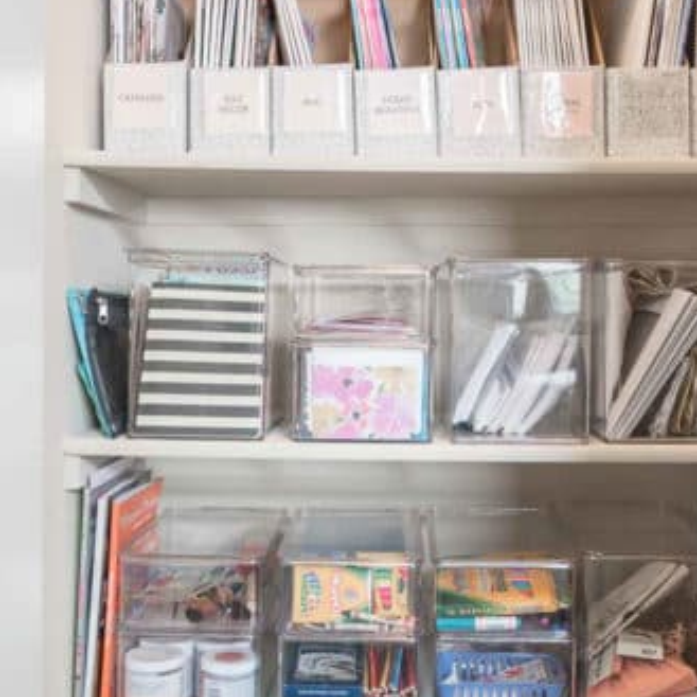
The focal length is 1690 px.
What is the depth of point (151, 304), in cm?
194.0
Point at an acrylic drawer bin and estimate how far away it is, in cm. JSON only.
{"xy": [653, 642], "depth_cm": 194.5}
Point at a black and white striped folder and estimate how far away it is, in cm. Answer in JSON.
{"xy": [204, 350], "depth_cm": 194.2}
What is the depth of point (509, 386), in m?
1.96
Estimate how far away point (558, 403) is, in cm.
195.4
